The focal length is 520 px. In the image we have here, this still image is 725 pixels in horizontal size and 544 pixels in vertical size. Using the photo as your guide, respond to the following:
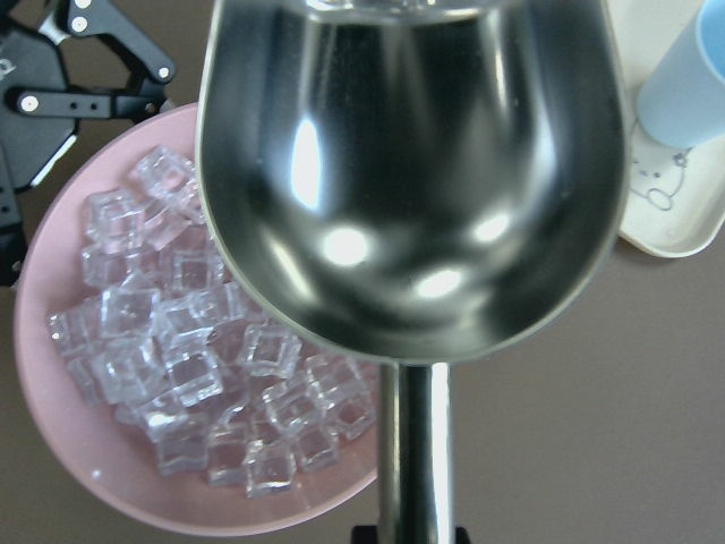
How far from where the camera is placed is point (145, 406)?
0.819 feet

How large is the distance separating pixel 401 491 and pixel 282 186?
3.02 inches

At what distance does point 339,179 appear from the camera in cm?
13.5

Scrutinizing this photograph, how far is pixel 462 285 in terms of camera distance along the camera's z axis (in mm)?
133

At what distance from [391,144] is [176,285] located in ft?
0.611

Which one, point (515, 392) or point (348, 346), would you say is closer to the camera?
point (348, 346)

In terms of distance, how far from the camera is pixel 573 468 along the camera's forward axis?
0.319m

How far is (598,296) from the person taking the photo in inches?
13.39

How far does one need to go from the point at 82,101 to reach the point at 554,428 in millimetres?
310

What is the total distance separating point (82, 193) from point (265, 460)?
16.0 centimetres

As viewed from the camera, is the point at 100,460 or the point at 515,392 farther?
the point at 515,392

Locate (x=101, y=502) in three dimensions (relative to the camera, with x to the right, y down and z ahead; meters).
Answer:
(-0.154, 0.137, 0.307)

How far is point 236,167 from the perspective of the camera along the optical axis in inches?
5.12

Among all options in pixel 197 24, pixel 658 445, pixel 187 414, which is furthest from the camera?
pixel 197 24

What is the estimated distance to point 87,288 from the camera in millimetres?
269

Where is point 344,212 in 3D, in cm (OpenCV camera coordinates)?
(-0.5, -1.5, 13.5)

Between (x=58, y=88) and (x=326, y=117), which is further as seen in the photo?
(x=58, y=88)

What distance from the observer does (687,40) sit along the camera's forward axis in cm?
30.0

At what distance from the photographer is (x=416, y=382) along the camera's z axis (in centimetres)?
10.9

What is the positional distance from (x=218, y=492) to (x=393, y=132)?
19.5cm

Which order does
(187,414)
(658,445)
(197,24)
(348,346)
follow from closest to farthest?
(348,346) → (187,414) → (658,445) → (197,24)

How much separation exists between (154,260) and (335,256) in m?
0.180

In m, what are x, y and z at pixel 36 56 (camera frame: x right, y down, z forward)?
(-0.133, -0.087, 0.212)
